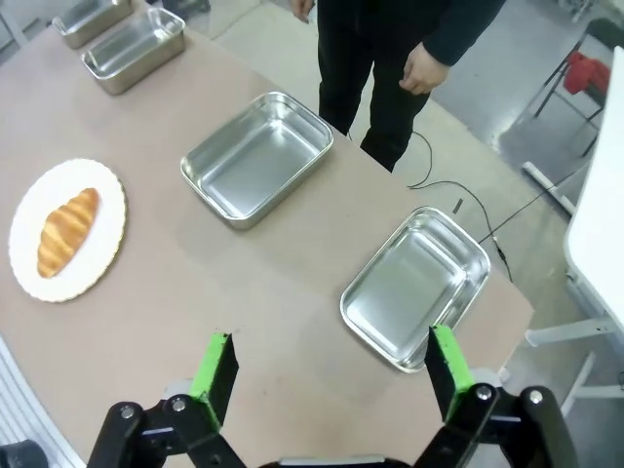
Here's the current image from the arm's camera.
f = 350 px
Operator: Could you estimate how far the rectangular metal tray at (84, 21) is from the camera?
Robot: 594 millimetres
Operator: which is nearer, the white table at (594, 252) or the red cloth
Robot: the white table
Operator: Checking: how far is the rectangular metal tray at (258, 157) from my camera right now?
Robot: 493 millimetres
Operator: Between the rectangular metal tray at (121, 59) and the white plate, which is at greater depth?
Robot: the rectangular metal tray
